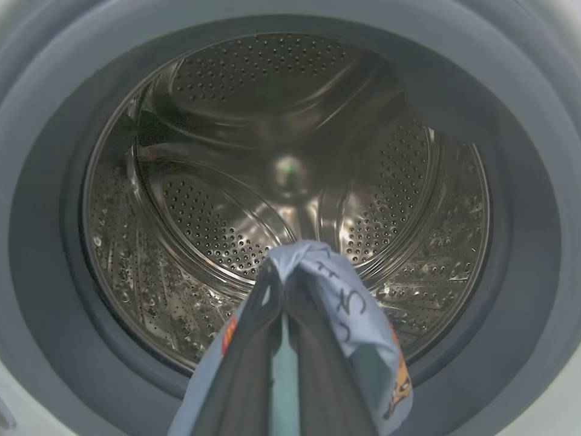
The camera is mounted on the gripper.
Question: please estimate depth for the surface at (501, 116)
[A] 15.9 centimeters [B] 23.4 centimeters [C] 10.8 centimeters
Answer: C

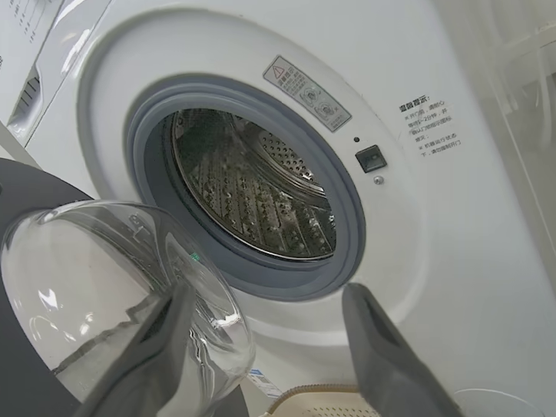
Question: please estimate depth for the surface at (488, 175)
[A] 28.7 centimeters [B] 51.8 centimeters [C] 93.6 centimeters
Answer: A

